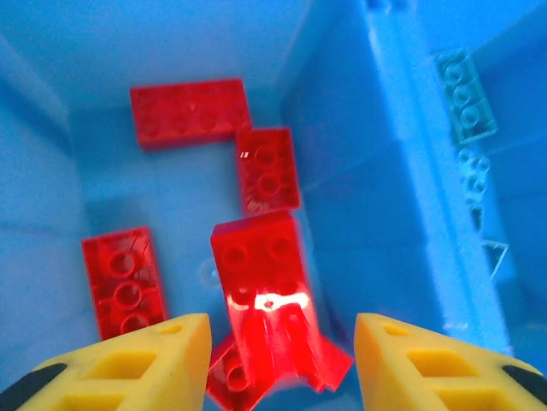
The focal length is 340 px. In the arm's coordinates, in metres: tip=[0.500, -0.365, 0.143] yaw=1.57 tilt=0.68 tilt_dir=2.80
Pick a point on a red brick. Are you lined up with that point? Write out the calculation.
Red brick: pixel (260, 265)
Where the gripper would land if lowered vertically: (253, 311)
Offset right in the image ≈ 0.002 m
Offset up in the image ≈ 0.019 m
Image right, in the arm's axes = (cos(yaw), sin(yaw)) = (cos(1.57), sin(1.57)) = (0.001, 1.000)
Image up, in the arm's axes = (-sin(yaw), cos(yaw)) = (-1.000, 0.001)
Move = offset right × image right + offset up × image up = 0.002 × (0.001, 1.000) + 0.019 × (-1.000, 0.001) = (-0.019, 0.002) m
Goal = tip + move = (0.500, -0.365) + (-0.019, 0.002) = (0.481, -0.363) m
Distance to move = √((-0.019)² + 0.002²) = 0.019 m
Lined up (within 0.02 m)? 0.019 < 0.02, so yes
